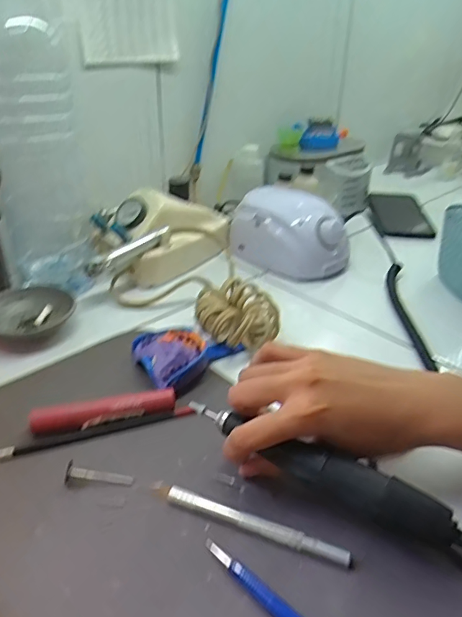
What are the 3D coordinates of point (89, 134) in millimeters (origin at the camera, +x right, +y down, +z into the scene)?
(-168, -207, 573)

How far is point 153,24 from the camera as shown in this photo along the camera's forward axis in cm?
56.8

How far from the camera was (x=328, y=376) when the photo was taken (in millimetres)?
298

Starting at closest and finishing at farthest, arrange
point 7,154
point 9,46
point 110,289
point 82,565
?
point 82,565, point 9,46, point 7,154, point 110,289

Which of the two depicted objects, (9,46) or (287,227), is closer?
(9,46)

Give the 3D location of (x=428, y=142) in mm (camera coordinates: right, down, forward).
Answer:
(403, -338, 981)

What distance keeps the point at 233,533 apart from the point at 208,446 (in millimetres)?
72

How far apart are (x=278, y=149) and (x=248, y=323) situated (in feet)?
1.335

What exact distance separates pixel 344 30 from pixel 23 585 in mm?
890

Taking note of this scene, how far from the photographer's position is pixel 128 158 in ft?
2.045

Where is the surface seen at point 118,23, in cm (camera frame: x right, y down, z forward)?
(-12.7, -32.1, 54.4)

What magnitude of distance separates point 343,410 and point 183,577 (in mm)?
133

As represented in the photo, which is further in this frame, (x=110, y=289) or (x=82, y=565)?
(x=110, y=289)

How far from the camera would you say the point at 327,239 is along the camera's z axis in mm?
572

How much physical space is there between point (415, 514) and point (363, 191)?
56.7cm

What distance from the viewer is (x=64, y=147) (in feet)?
1.589

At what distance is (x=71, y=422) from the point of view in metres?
0.357

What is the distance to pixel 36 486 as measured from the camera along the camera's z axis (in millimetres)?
316

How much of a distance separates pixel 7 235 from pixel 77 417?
24.3cm

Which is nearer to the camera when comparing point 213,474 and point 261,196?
point 213,474

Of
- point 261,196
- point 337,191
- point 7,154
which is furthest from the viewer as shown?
point 337,191

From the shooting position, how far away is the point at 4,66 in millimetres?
419

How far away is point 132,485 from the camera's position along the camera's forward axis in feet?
1.049
